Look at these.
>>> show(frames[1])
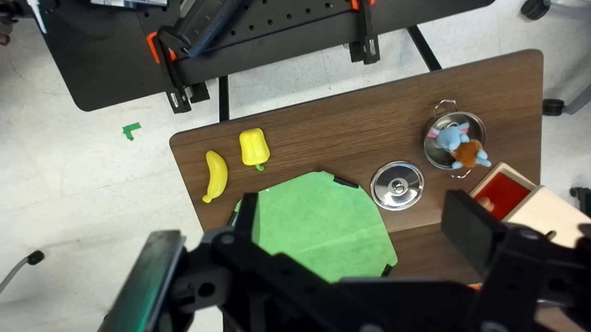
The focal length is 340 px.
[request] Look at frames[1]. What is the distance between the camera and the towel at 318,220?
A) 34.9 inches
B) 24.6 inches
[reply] B)
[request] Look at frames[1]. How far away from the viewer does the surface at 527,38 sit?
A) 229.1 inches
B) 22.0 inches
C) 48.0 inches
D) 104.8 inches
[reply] C)
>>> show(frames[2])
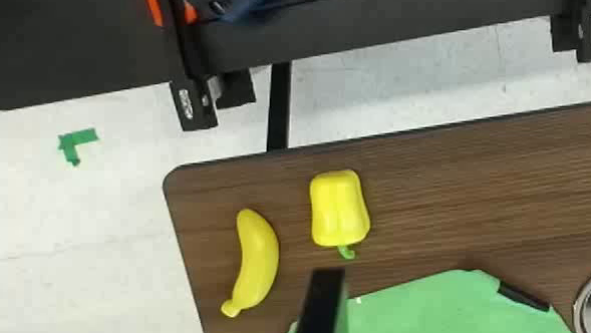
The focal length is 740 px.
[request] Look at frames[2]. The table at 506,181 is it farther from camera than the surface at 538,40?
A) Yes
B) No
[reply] B)
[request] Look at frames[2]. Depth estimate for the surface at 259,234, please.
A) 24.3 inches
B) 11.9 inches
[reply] A)
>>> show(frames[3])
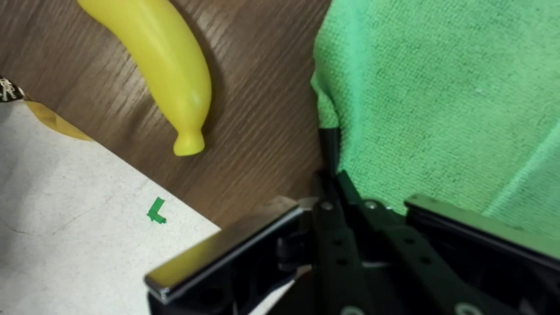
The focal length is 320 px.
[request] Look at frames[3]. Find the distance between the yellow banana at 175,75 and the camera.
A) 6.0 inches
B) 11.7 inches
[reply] A)
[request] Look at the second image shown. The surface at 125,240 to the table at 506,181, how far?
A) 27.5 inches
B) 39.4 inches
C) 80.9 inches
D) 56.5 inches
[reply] B)
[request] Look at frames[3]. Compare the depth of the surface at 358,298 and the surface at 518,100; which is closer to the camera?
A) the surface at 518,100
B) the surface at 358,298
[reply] B)
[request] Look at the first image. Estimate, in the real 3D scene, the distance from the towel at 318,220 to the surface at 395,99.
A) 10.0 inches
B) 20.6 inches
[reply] A)
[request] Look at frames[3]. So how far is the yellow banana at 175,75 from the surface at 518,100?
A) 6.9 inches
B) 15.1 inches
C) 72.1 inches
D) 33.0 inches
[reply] A)
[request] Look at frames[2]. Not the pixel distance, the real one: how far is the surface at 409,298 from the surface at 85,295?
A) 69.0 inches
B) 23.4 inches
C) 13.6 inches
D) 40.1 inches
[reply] D)
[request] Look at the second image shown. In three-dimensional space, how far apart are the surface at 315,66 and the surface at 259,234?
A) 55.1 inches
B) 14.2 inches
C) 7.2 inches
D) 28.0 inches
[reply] D)
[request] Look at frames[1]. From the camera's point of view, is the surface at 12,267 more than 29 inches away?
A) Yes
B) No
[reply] A)
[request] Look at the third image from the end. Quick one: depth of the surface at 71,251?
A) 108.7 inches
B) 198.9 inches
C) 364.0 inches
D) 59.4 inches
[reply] D)
